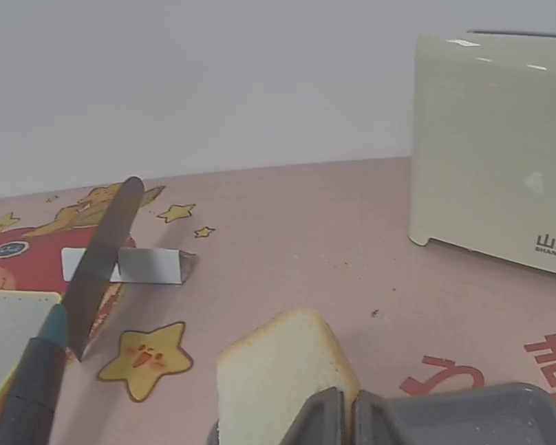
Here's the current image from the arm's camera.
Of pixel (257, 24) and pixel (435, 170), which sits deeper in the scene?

It's pixel (257, 24).

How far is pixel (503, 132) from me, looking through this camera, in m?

0.18 m from the camera.

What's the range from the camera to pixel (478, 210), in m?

I'd estimate 0.21 m.

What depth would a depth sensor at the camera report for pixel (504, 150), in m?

0.19 m or so.

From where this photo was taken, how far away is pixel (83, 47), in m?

About 0.41 m from the camera.

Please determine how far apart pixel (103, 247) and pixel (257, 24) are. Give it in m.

roughly 0.29 m

